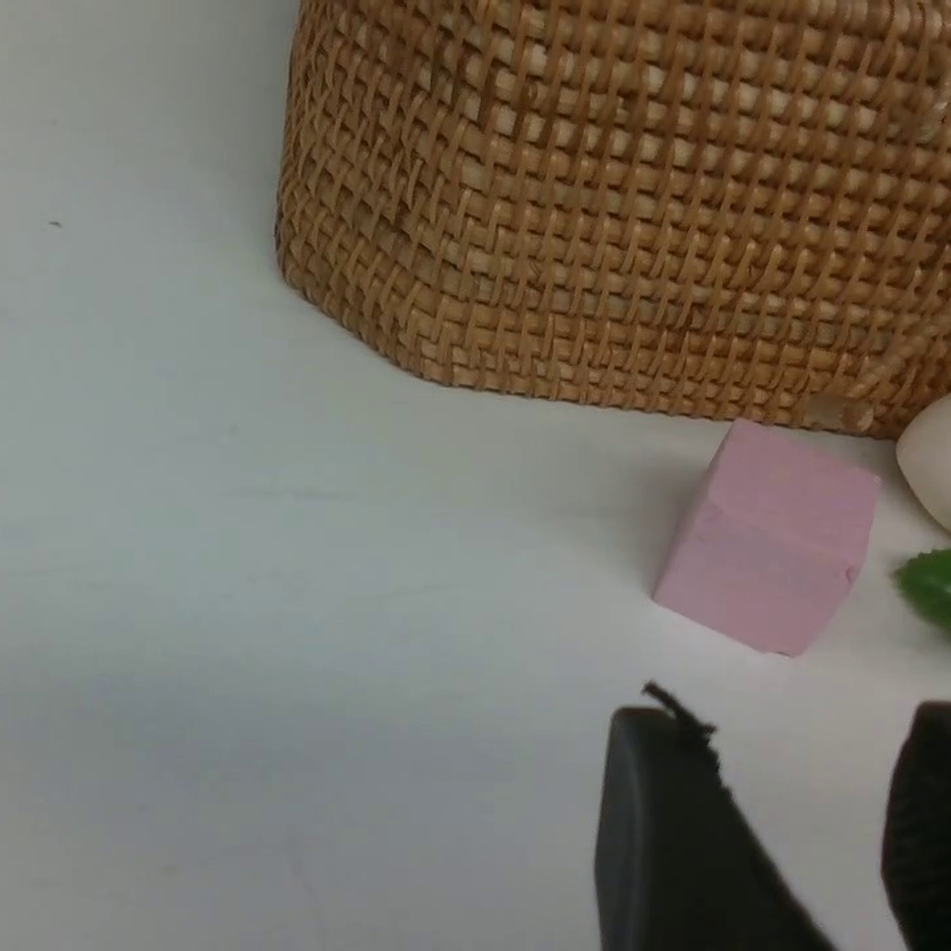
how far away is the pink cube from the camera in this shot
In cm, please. 24.6 cm.
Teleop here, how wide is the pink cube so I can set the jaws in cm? 3.4 cm.
